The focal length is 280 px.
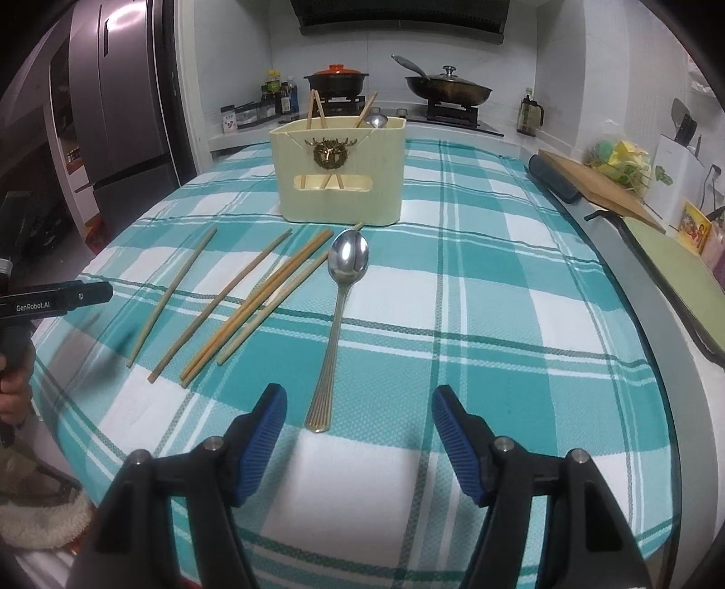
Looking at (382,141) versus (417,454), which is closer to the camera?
(417,454)

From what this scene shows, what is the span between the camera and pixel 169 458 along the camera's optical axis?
64 mm

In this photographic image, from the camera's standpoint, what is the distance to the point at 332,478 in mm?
141

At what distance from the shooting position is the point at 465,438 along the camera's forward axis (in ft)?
0.26

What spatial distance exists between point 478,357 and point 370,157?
0.759 ft

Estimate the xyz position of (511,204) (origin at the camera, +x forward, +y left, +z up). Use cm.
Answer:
(39.5, -26.1, 18.6)

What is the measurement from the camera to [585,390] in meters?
0.17

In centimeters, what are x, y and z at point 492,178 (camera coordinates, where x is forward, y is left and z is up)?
(48.3, -28.0, 28.1)

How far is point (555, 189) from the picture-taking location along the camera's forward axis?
0.41 metres

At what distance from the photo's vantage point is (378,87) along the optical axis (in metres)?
0.98

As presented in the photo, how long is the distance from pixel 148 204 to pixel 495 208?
1.34m

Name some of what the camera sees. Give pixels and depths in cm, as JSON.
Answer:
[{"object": "woven checked cloth", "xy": [498, 317], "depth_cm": 22.6}, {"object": "cream holder", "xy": [340, 174], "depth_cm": 29.0}, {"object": "spoon", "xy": [337, 317], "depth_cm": 23.1}]

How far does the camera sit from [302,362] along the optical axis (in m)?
0.20

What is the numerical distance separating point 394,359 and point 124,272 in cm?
39.2

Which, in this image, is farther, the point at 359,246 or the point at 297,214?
the point at 297,214

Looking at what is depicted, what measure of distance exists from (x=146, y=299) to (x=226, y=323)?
139mm

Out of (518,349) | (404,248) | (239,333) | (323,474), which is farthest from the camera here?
(404,248)

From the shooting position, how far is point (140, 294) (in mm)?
262
